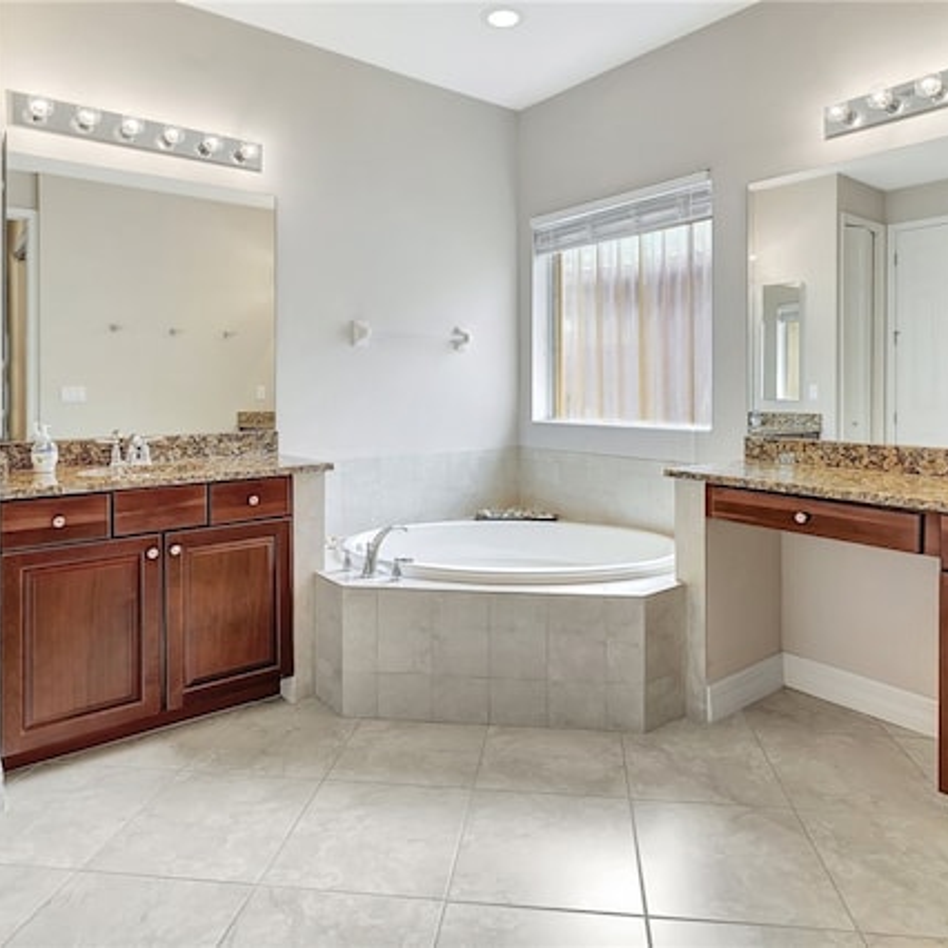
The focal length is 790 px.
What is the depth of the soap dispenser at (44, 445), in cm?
277.0
